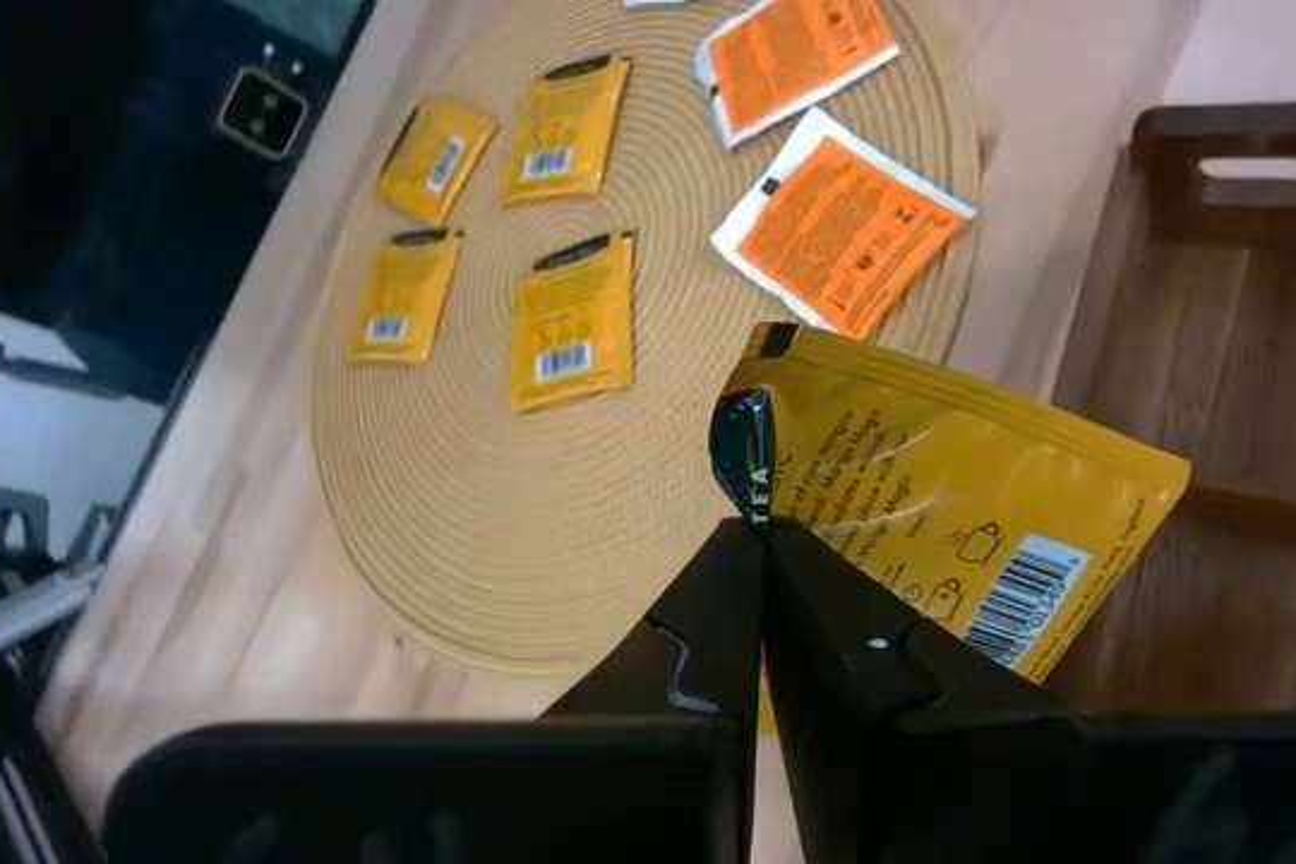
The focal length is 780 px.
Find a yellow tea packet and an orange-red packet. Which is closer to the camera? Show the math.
Yellow tea packet: pixel (411, 265), depth ≈ 41.5 cm
Orange-red packet: pixel (838, 226), depth ≈ 28.1 cm
Depths: 28.1 < 41.5
Closer: orange-red packet
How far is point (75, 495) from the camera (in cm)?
54.6
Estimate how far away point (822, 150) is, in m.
0.295
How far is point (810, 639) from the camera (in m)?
0.078
